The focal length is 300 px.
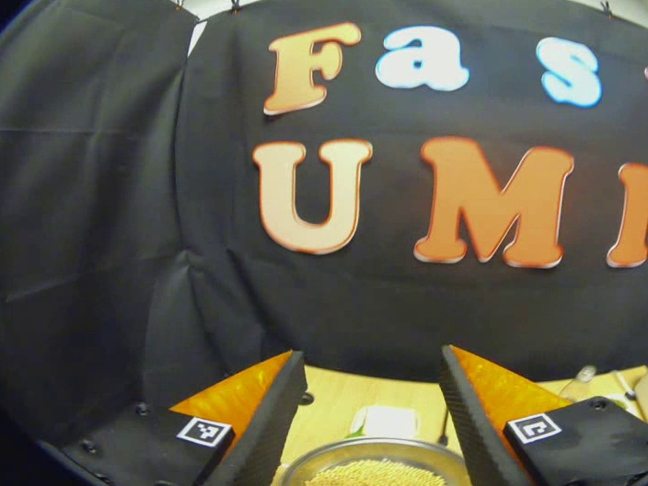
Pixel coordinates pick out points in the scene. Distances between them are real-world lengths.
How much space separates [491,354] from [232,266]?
78.7 cm

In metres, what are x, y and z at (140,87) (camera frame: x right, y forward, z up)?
(-0.549, 0.594, 0.475)

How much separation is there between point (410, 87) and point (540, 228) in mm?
430

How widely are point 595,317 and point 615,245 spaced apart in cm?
21.7

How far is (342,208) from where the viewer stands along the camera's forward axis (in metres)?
0.652

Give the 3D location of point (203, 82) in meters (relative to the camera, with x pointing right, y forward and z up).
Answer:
(-0.381, 0.694, 0.526)

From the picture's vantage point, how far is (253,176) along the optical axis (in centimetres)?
74.7

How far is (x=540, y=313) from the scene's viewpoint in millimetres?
528

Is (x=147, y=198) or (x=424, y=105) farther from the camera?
(x=147, y=198)

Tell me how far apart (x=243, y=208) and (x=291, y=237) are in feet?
0.588

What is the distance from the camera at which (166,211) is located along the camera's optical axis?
781mm

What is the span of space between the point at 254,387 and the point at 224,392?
0.56 inches

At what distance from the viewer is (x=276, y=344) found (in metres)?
0.868

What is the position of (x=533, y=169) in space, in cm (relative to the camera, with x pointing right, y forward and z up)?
(40.1, 44.0, 15.8)

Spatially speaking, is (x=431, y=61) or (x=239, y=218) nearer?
(x=431, y=61)

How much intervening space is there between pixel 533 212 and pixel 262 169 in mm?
644

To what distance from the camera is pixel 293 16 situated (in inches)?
21.73

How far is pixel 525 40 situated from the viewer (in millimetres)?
361

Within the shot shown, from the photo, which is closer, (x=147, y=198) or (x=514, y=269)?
(x=514, y=269)

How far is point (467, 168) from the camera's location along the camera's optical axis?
504 mm

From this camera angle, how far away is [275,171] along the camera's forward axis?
0.703 m
